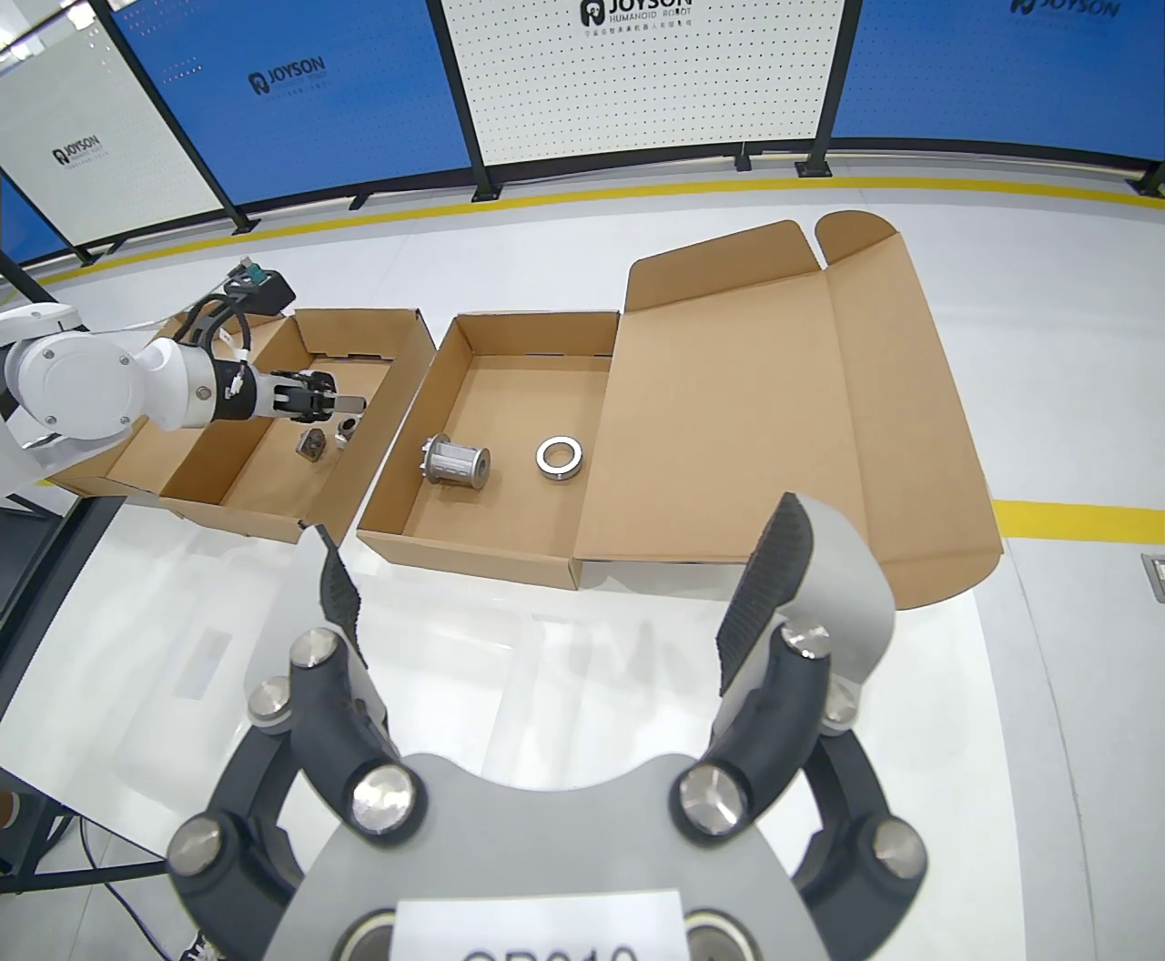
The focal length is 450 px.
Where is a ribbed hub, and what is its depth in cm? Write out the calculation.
Location: (455, 460)
Opposite edges: (424, 456), (489, 466)
Span in the image = sqrt((489 - 424)^2 + (466 - 456)^2) = 66 px
Actual span: about 6.7 cm
Distance = focal length * actual span / span in the image = 450 * 6.7 / 66 = 45.7 cm
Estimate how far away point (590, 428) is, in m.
0.482
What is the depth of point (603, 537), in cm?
34.1
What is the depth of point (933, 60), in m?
1.122
